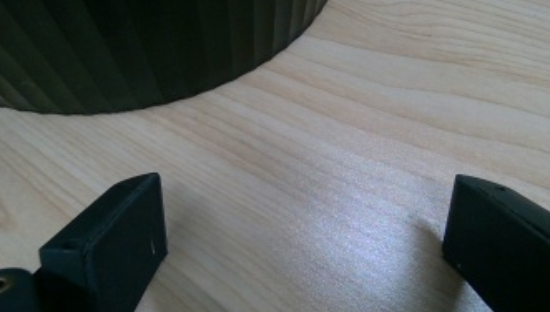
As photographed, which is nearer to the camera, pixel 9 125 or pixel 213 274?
pixel 213 274

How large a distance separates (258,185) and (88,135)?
0.196 feet

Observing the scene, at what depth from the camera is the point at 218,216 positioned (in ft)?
0.344

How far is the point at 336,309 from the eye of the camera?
0.092 m

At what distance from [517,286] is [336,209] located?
48 millimetres

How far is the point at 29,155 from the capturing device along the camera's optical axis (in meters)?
0.116

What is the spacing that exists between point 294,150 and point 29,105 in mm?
90

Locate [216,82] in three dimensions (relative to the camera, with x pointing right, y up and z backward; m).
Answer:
(-0.020, 0.026, -0.128)

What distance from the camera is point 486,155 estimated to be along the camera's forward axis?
0.117 meters

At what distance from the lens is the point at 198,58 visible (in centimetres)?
11.4

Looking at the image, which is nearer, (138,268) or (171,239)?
(138,268)

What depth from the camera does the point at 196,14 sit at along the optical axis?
0.100 metres

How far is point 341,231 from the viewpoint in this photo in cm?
10.3

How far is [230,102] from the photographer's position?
12.7 centimetres

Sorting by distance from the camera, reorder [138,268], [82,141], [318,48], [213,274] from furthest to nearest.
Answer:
1. [318,48]
2. [82,141]
3. [213,274]
4. [138,268]

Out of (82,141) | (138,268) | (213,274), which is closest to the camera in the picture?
(138,268)

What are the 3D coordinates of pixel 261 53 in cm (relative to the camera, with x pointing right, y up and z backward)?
(-0.5, 3.6, -13.0)

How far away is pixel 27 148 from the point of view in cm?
11.7

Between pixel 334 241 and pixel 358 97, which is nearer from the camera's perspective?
pixel 334 241

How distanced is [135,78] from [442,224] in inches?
4.01

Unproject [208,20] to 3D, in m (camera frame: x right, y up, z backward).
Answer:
(-0.019, 0.039, -0.104)

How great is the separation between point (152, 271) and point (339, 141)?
2.72 inches
